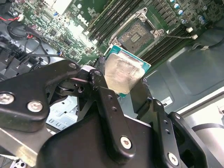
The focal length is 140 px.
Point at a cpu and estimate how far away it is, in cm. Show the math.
Location: (122, 68)
Edges: (105, 62), (137, 81)
Span in pixels = sqrt((137 - 105)^2 + (81 - 62)^2) = 37 px
Physical span ≈ 4.1 cm
Distance from the camera = focal length * physical span / span in pixels = 140 * 4.1 / 37 = 15.5 cm
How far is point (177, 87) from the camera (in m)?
0.252
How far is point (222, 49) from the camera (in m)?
0.230
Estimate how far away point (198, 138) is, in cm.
9.6
